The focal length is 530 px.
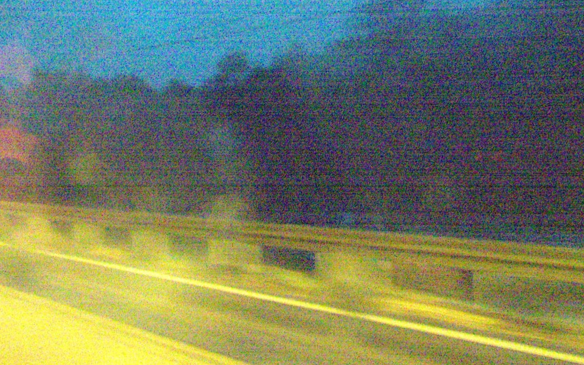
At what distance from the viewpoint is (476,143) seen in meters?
35.9

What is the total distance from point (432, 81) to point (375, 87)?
3085 mm

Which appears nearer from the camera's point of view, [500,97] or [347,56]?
[347,56]

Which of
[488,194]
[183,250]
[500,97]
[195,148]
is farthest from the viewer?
[195,148]

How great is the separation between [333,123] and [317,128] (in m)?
2.54

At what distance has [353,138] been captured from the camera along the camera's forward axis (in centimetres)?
3173

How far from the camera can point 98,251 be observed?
32763mm

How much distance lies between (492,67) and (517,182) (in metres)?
19.2

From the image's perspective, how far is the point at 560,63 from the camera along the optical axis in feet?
91.5

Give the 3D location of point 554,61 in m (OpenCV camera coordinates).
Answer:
(13.00, -5.87, 27.09)

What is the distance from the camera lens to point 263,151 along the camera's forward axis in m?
61.9

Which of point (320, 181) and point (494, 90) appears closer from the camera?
point (320, 181)

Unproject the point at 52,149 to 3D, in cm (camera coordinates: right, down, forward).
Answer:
(-1916, -254, 4134)

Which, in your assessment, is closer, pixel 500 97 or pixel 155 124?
pixel 500 97

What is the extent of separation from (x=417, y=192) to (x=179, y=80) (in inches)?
1896

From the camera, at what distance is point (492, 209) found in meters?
35.6

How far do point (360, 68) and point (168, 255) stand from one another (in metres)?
15.4

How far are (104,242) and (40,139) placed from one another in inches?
470

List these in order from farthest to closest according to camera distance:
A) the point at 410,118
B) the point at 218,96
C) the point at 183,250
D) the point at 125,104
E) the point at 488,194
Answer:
the point at 125,104 → the point at 218,96 → the point at 488,194 → the point at 410,118 → the point at 183,250

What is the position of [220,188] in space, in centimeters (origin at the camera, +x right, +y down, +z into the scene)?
(-761, 65, 5567)

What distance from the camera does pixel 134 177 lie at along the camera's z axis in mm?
42573

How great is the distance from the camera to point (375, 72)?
28302 mm

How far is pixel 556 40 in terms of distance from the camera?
86.0 feet
